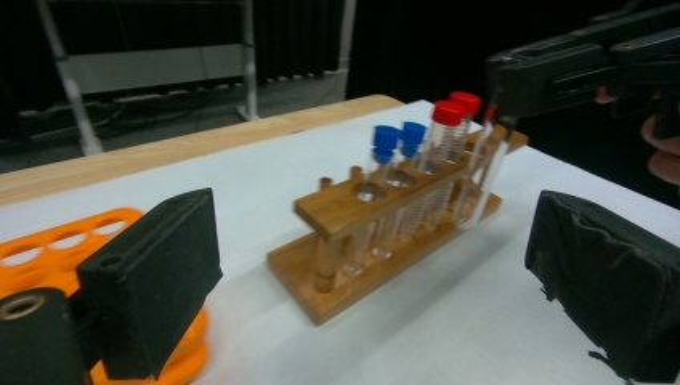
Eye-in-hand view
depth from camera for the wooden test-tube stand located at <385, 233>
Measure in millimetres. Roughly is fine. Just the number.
263

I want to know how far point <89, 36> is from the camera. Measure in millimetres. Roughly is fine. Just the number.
1546

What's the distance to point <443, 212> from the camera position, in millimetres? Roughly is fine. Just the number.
301

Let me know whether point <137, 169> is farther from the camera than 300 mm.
Yep.

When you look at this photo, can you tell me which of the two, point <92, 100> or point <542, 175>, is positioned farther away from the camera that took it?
point <92, 100>

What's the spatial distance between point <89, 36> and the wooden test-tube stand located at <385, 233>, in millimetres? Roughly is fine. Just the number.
1878

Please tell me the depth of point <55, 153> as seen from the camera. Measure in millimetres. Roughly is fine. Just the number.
1464

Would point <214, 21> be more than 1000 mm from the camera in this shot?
Yep.

